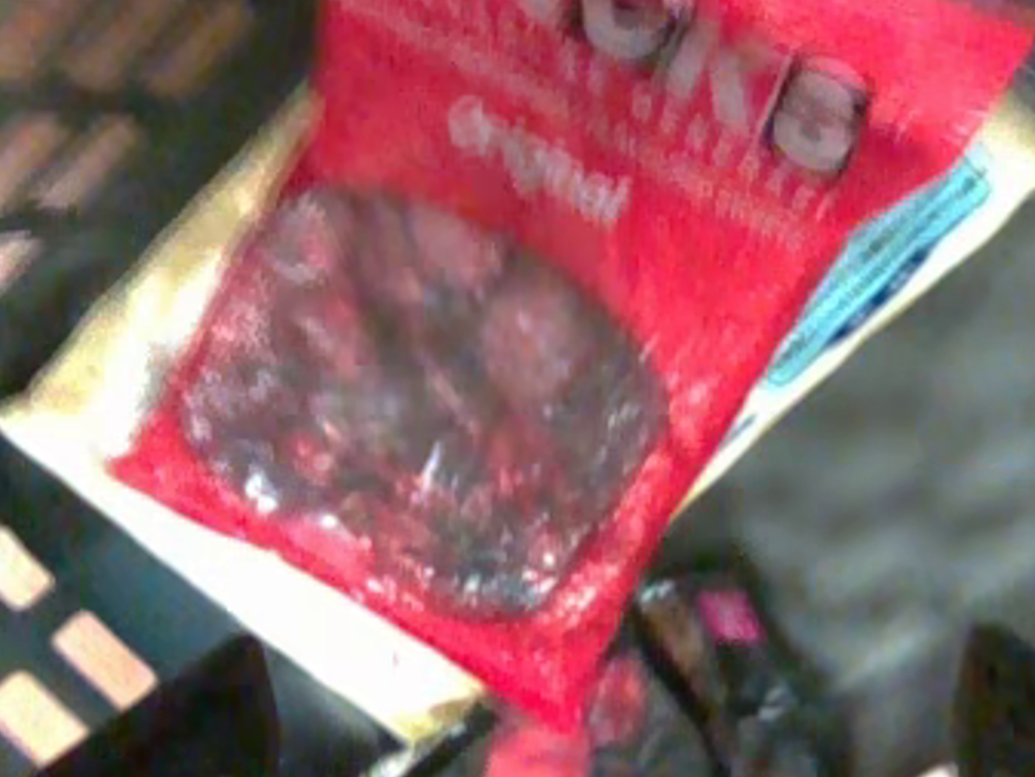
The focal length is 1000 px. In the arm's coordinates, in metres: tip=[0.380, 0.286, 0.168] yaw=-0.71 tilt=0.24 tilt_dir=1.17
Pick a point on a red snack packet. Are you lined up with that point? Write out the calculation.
Red snack packet: pixel (557, 302)
Going straight down, the gripper lands at: (653, 414)
Gap right in the picture ≈ -0.017 m
Gap up in the picture ≈ 0.020 m
Picture right, in the arm's axes = (cos(yaw), sin(yaw)) = (cos(-0.71), sin(-0.71)) = (0.758, -0.652)
Picture up, in the arm's axes = (-sin(yaw), cos(yaw)) = (0.652, 0.758)
Move = gap right · picture right + gap up · picture up = -0.017 · (0.758, -0.652) + 0.020 · (0.652, 0.758) = (0.000, 0.026) m
Goal = tip + move = (0.380, 0.286) + (0.000, 0.026) = (0.380, 0.312) m
Distance to move = √(0.000² + 0.026²) = 0.026 m
Lined up (within 0.02 m)? 0.026 ≥ 0.02, so no
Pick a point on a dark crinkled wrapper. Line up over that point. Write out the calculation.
Dark crinkled wrapper: pixel (710, 695)
Going straight down, the gripper lands at: (653, 414)
Gap right in the picture ≈ 0.014 m
Gap up in the picture ≈ -0.093 m
Picture right, in the arm's axes = (cos(yaw), sin(yaw)) = (cos(-0.71), sin(-0.71)) = (0.758, -0.652)
Picture up, in the arm's axes = (-sin(yaw), cos(yaw)) = (0.652, 0.758)
Move = gap right · picture right + gap up · picture up = 0.014 · (0.758, -0.652) + (-0.093) · (0.652, 0.758) = (-0.050, -0.080) m
Goal = tip + move = (0.380, 0.286) + (-0.050, -0.080) = (0.330, 0.206) m
Distance to move = √((-0.050)² + (-0.080)²) = 0.094 m
Lined up already (within 0.02 m)? 0.094 ≥ 0.02, so no
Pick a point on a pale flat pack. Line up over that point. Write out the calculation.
Pale flat pack: pixel (130, 413)
Going straight down, the gripper lands at: (653, 414)
Gap right in the picture ≈ -0.118 m
Gap up in the picture ≈ -0.016 m
Picture right, in the arm's axes = (cos(yaw), sin(yaw)) = (cos(-0.71), sin(-0.71)) = (0.758, -0.652)
Picture up, in the arm's axes = (-sin(yaw), cos(yaw)) = (0.652, 0.758)
Move = gap right · picture right + gap up · picture up = -0.118 · (0.758, -0.652) + (-0.016) · (0.652, 0.758) = (-0.100, 0.065) m
Goal = tip + move = (0.380, 0.286) + (-0.100, 0.065) = (0.280, 0.351) m
Distance to move = √((-0.100)² + 0.065²) = 0.119 m
Lined up already (within 0.02 m)? 0.119 ≥ 0.02, so no
